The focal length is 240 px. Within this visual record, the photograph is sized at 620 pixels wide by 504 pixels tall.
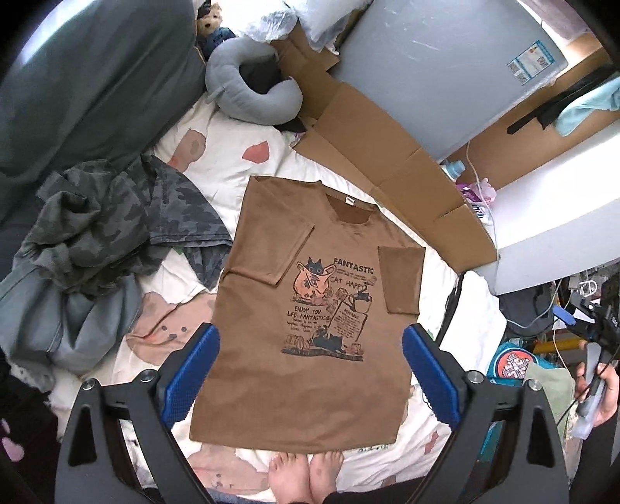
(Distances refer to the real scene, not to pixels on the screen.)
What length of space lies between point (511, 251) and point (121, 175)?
1031mm

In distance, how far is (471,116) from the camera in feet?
1.342

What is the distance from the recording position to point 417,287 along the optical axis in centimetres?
64.2

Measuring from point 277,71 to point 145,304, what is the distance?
666 millimetres

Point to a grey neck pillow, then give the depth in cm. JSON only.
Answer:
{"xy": [247, 93], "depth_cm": 43.3}

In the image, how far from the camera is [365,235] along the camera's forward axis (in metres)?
0.620

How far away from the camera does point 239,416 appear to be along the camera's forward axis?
395mm

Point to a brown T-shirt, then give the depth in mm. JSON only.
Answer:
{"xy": [310, 330], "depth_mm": 504}

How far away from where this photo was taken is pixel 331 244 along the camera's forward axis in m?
0.576

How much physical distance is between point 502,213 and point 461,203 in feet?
0.717

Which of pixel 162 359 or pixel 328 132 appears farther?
pixel 328 132

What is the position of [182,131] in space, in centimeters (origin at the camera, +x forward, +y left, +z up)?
(45.6, 30.7, 30.8)

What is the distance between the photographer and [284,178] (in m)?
0.558

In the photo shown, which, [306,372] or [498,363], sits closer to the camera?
[306,372]

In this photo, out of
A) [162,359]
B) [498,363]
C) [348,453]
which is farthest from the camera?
[498,363]

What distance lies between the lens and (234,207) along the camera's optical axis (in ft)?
1.664

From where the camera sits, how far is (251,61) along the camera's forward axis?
0.438m

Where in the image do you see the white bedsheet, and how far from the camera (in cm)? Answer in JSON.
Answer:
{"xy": [232, 155], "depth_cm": 49.9}

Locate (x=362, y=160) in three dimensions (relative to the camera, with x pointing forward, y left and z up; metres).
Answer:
(0.685, -0.161, 0.308)

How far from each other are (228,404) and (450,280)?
74.9 centimetres
